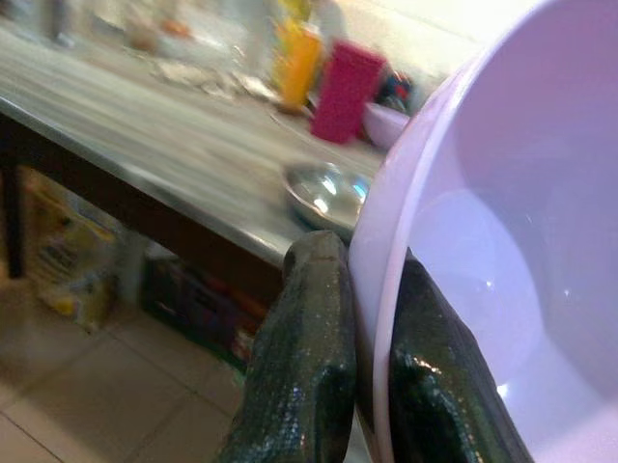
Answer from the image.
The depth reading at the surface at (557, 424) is 14 cm.
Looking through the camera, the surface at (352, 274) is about 7 cm away.
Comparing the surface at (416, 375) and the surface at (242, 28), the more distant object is the surface at (242, 28).
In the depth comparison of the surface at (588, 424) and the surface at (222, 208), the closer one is the surface at (588, 424).
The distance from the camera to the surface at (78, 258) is 99 cm.
